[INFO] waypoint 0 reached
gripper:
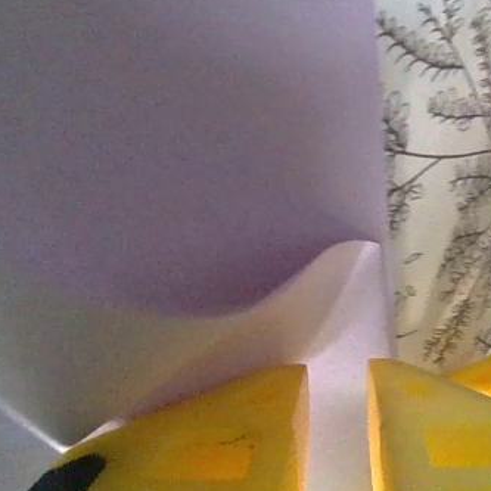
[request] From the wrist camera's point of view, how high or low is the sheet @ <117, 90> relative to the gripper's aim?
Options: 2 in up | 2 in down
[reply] 2 in up
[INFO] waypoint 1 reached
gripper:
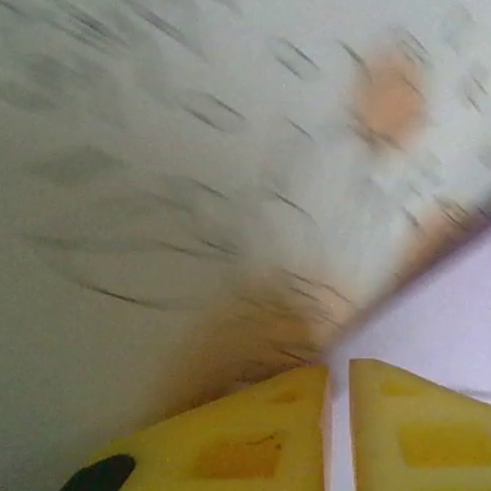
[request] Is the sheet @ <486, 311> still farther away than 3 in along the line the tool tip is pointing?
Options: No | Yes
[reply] No
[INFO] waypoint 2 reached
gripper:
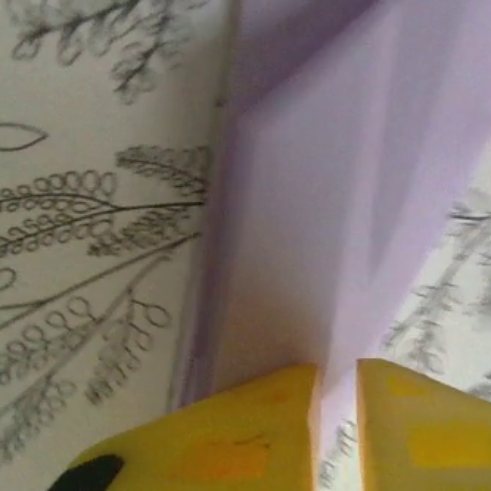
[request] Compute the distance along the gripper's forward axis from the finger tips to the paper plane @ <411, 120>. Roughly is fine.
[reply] 1 in
